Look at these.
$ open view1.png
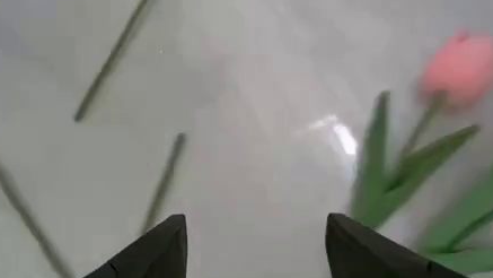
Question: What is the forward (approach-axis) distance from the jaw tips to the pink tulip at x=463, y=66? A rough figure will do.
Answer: 0.12 m

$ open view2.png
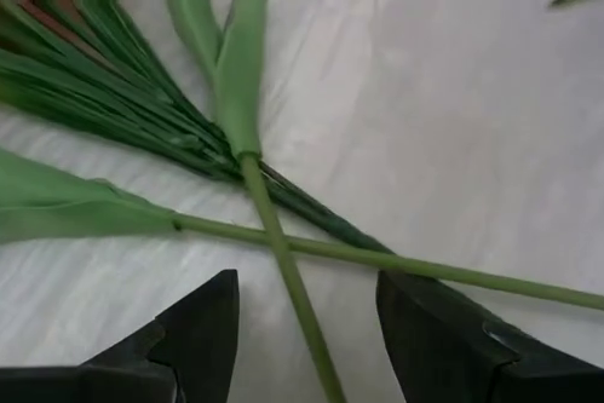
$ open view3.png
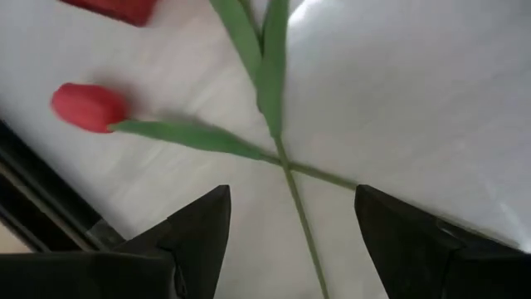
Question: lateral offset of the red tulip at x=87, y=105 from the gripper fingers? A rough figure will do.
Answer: left: 0.13 m

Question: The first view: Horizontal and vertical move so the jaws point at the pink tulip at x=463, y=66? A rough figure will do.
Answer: right: 0.13 m; up: 0.04 m

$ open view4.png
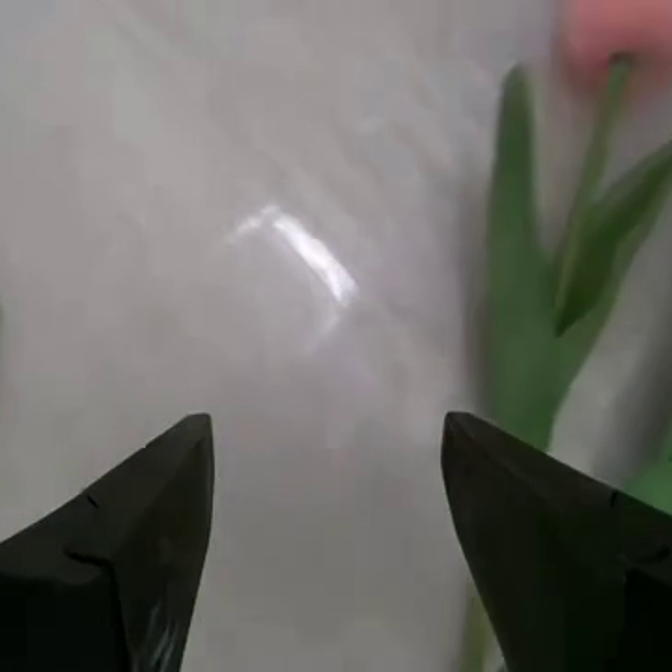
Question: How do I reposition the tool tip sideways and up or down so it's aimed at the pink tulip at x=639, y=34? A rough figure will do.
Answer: right: 0.07 m; up: 0.07 m

